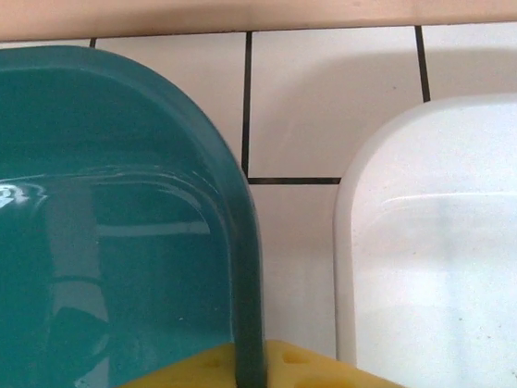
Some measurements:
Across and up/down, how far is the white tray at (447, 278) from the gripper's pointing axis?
It's 9.3 cm to the right and 2.5 cm down.

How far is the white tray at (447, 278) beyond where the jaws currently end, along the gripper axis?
Still 7.4 cm.

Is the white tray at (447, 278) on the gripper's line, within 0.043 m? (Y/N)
N

